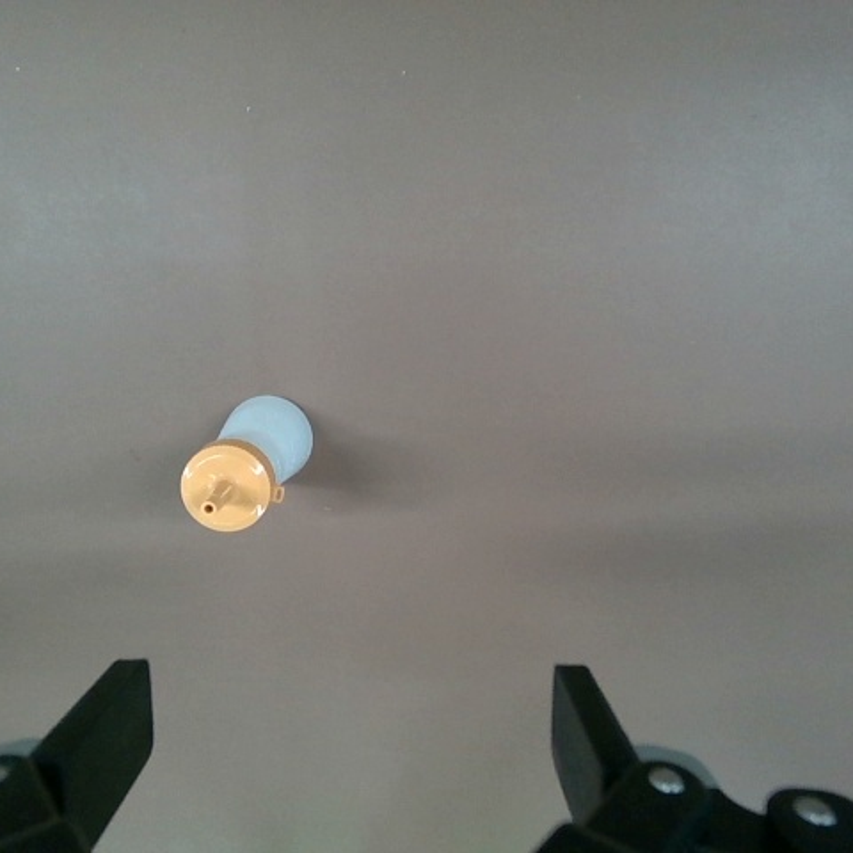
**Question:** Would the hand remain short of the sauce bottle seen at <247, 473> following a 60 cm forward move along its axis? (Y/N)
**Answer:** N

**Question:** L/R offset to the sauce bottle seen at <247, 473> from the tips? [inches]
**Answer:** 3.0 in left

